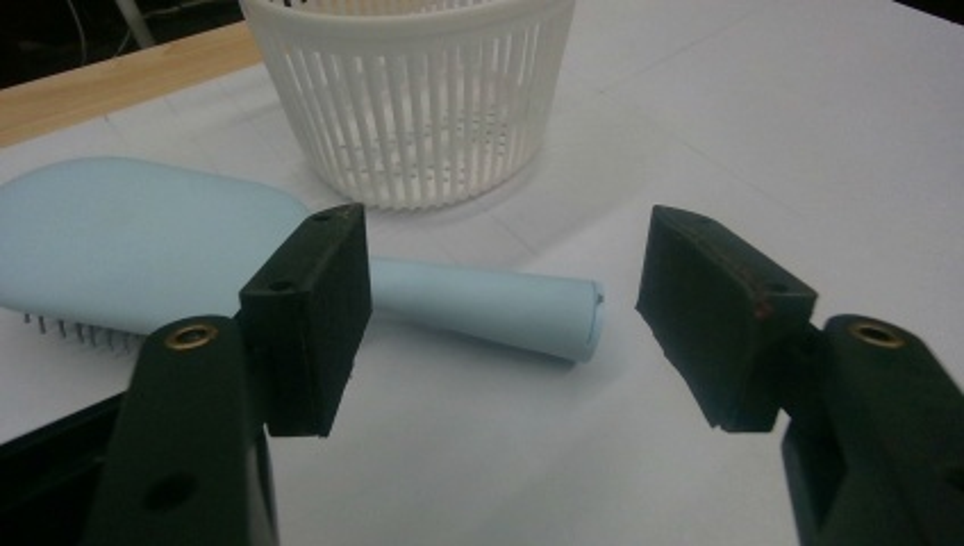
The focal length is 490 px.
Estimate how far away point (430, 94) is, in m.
0.176
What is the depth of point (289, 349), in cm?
7.5
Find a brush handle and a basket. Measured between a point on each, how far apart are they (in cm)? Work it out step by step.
Brush handle: pixel (526, 312), depth ≈ 17.0 cm
Basket: pixel (412, 78), depth ≈ 17.0 cm
Difference in the image plane ≈ 9.0 cm
Depth difference = 17.0 - 17.0 = 0.0 cm
Total distance = √(difference in the image plane² + depth difference²) = √(9.0² + 0.0²) = 9.0 cm
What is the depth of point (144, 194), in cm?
17.6
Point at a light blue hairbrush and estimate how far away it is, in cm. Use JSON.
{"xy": [139, 240], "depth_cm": 16.4}
